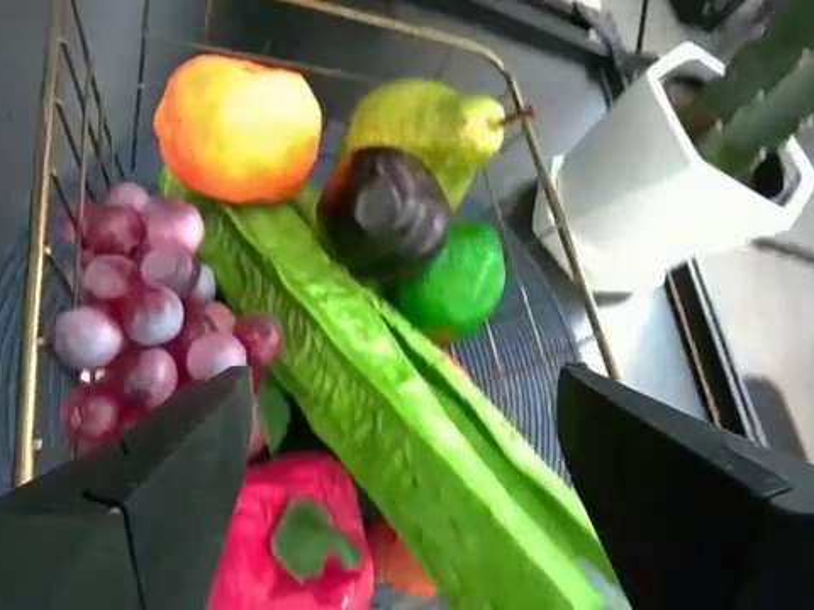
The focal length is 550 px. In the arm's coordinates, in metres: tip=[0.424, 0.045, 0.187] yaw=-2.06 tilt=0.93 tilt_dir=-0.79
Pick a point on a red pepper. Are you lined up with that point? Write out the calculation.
Red pepper: pixel (292, 534)
Going straight down, the gripper lands at: (280, 492)
Error right in the image ≈ 0.005 m
Error up in the image ≈ -0.014 m
Image right, in the arm's axes = (cos(yaw), sin(yaw)) = (cos(-2.06), sin(-2.06)) = (-0.470, -0.883)
Image up, in the arm's axes = (-sin(yaw), cos(yaw)) = (0.883, -0.470)
Move = error right · image right + error up · image up = 0.005 · (-0.470, -0.883) + (-0.014) · (0.883, -0.470) = (-0.015, 0.002) m
New position = tip + move = (0.424, 0.045) + (-0.015, 0.002) = (0.409, 0.047) m
Length of the move = √((-0.015)² + 0.002²) = 0.015 m
Lined up (within 0.02 m)? 0.015 < 0.02, so yes
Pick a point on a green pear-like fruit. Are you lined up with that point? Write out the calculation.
Green pear-like fruit: pixel (428, 122)
Going straight down, the gripper lands at: (280, 492)
Error right in the image ≈ 0.042 m
Error up in the image ≈ 0.149 m
Image right, in the arm's axes = (cos(yaw), sin(yaw)) = (cos(-2.06), sin(-2.06)) = (-0.470, -0.883)
Image up, in the arm's axes = (-sin(yaw), cos(yaw)) = (0.883, -0.470)
Move = error right · image right + error up · image up = 0.042 · (-0.470, -0.883) + 0.149 · (0.883, -0.470) = (0.112, -0.107) m
New position = tip + move = (0.424, 0.045) + (0.112, -0.107) = (0.536, -0.062) m
Length of the move = √(0.112² + (-0.107)²) = 0.155 m
Lined up (within 0.02 m)? 0.155 ≥ 0.02, so no
